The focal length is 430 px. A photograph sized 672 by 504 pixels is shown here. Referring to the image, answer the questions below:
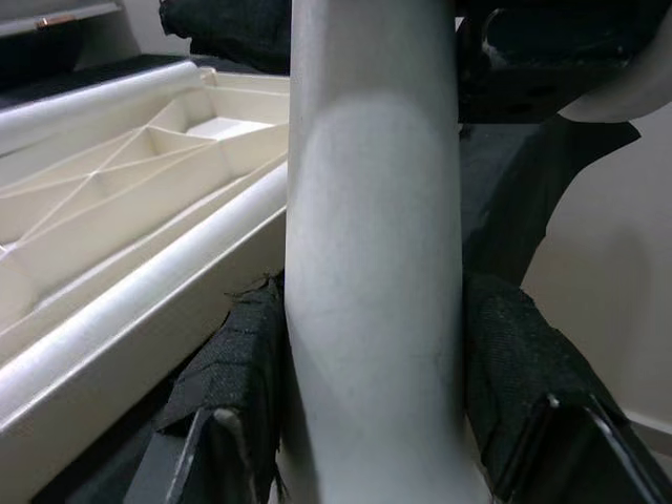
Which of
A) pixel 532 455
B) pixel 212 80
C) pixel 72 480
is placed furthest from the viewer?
pixel 212 80

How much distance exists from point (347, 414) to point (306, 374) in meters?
0.011

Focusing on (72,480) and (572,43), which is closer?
(572,43)

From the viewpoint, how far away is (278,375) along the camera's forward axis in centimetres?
8.2

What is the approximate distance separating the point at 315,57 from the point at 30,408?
0.146m

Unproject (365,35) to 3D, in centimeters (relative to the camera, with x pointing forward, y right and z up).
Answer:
(7.9, 0.5, 4.1)

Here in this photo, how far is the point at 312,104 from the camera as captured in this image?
8.4cm

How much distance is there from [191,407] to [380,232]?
42 millimetres

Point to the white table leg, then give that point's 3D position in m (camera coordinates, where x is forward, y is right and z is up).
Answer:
(372, 273), at (0.077, 0.006, -0.004)

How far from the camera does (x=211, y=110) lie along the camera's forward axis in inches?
18.52

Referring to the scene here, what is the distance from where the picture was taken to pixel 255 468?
0.215 ft

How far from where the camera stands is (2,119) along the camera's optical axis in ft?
1.149

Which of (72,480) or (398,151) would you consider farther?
(72,480)

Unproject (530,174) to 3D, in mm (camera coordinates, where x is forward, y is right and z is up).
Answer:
(367, 166, 67)

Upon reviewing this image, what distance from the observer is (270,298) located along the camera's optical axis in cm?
8.7

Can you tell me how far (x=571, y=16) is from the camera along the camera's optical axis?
0.252 feet

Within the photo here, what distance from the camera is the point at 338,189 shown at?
0.079 m

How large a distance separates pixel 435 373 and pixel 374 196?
34mm
